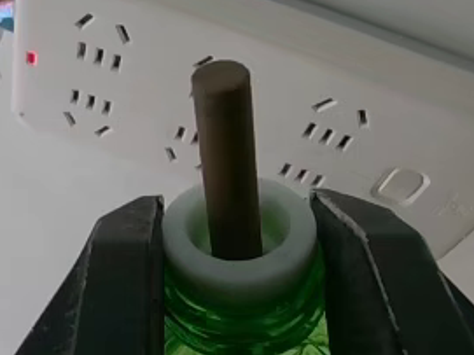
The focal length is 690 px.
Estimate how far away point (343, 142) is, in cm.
23.8
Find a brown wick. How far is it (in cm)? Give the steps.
Location: (228, 146)
Opposite edges: (219, 59), (235, 260)
Size in the image = √((235 − 219)² + (260 − 59)²) = 202 px
Actual size ≈ 2.6 cm
Distance from the camera = focal length × actual size ÷ size in the image = 690 × 2.6 ÷ 202 = 8.9 cm
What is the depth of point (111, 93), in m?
0.248
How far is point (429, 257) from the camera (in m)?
0.076
